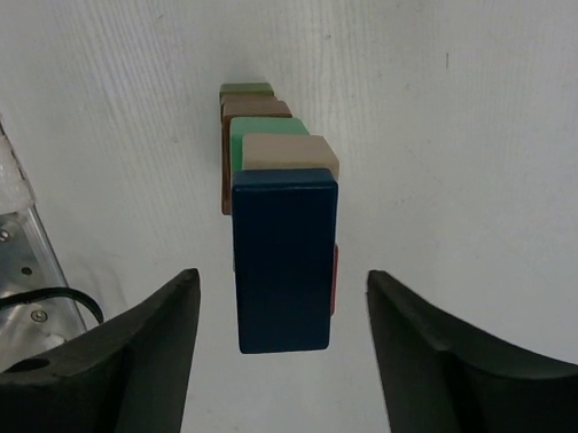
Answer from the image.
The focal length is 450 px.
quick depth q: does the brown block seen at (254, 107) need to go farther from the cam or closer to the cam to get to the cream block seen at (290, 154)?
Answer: Closer
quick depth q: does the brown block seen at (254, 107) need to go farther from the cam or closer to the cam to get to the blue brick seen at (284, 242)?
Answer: Closer
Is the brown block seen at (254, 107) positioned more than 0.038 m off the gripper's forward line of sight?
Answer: No
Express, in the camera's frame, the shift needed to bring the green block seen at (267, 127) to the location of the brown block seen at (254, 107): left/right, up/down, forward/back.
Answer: Left: 0.009 m, up: 0.017 m, forward: 0.038 m
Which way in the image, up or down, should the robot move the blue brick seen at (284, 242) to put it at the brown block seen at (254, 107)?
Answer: Up
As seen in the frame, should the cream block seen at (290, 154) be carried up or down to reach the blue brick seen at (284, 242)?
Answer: Down
